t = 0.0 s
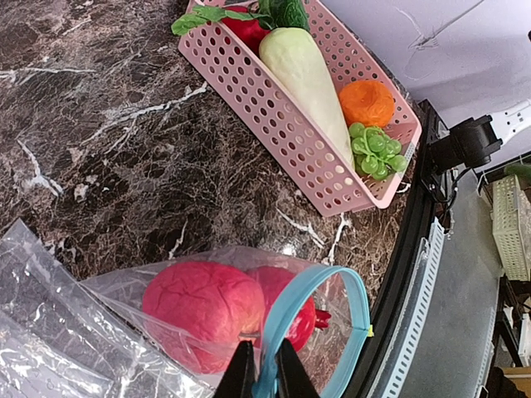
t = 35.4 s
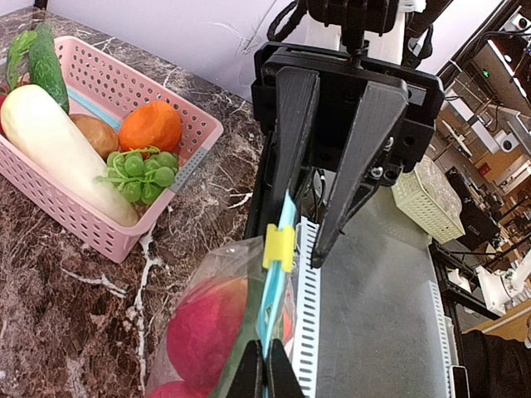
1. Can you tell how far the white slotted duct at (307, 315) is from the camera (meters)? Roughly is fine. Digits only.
0.34
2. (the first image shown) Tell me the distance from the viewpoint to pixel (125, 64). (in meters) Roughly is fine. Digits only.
0.26
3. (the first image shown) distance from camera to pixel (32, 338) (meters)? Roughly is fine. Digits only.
0.15
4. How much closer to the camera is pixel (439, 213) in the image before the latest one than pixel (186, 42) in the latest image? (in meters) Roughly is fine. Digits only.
0.12
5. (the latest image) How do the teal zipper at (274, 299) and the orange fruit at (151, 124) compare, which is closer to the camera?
teal zipper
